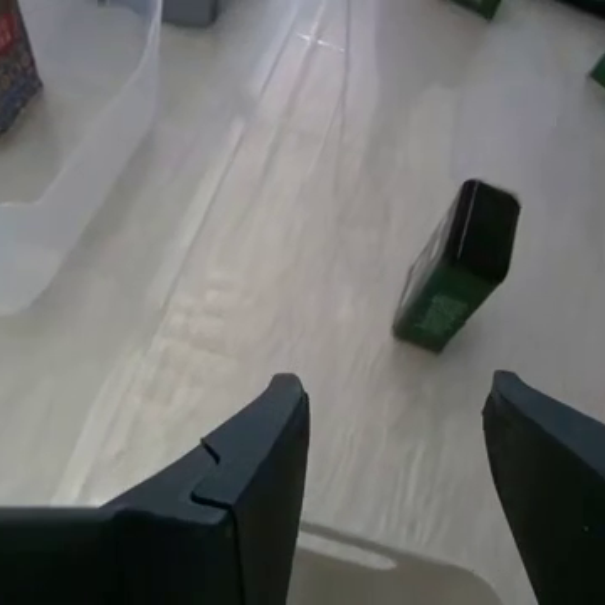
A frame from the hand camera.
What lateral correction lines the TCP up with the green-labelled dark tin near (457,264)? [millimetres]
That's 42 millimetres right.
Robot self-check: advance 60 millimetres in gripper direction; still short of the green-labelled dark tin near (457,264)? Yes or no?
Yes
